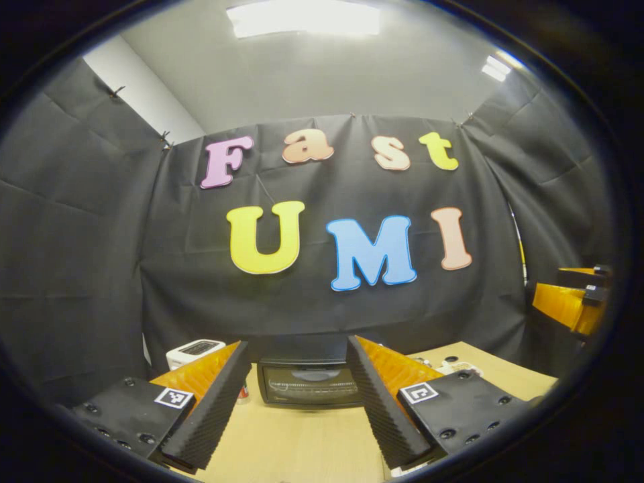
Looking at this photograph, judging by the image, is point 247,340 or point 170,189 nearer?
point 247,340

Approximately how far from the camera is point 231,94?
1.714 metres

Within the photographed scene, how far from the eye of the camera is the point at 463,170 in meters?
1.009

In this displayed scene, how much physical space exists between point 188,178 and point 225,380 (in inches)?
48.65

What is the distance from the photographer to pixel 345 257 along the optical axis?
2.850 feet

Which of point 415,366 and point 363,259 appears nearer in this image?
point 415,366

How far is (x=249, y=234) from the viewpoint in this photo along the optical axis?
0.885 m

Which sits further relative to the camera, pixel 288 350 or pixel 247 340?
pixel 247 340

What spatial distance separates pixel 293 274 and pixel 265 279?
11.6cm

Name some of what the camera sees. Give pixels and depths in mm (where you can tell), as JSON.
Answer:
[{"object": "wooden table", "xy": [291, 443]}, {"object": "black electric oven", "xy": [308, 382], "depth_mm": 444}]

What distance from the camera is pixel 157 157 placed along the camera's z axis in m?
0.972

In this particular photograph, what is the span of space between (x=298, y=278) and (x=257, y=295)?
0.186m

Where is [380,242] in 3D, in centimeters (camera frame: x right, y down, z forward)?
(24.9, 0.4, 88.4)

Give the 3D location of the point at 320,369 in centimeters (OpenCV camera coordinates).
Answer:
(0.9, 34.9, 43.5)

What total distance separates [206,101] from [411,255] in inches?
106.02

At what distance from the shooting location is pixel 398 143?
3.407 feet

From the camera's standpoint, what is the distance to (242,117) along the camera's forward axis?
2057mm

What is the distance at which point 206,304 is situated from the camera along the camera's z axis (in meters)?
0.798
